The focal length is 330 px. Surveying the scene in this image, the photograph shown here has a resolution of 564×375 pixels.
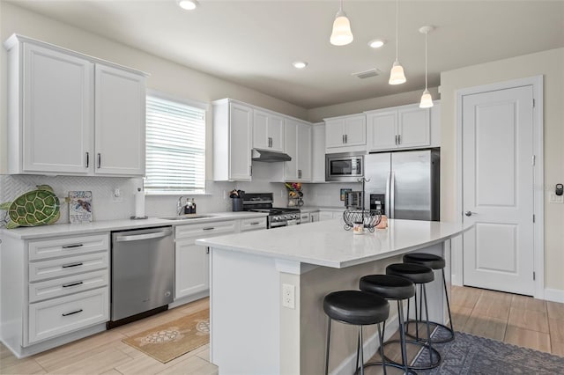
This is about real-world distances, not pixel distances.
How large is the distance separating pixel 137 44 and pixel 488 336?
436 cm

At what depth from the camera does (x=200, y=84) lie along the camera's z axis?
436 cm

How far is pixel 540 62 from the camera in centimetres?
375

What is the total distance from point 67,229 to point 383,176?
3.80m

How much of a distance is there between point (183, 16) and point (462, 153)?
3605 millimetres

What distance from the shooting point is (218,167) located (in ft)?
14.6

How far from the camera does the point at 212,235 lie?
374 centimetres

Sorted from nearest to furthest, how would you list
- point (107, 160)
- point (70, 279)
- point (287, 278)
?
point (287, 278), point (70, 279), point (107, 160)

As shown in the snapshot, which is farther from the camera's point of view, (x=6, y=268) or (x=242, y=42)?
(x=242, y=42)

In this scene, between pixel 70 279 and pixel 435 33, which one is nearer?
pixel 70 279

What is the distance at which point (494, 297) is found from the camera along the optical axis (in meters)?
3.78

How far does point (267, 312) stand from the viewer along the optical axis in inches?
72.4

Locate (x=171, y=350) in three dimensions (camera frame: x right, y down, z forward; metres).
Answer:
(-0.84, 1.24, 2.50)

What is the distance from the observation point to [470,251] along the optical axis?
414 cm

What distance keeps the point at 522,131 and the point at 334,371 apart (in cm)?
355

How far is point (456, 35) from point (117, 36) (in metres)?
3.42

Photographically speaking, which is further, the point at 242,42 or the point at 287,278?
the point at 242,42

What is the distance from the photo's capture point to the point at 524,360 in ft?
7.75

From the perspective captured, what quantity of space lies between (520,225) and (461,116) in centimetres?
149

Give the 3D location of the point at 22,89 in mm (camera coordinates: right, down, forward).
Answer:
(-2011, -761, 2549)

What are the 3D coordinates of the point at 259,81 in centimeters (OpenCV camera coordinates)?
(-33, -154, 479)

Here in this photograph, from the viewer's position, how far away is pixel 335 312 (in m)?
1.67

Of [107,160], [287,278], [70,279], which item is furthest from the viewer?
[107,160]
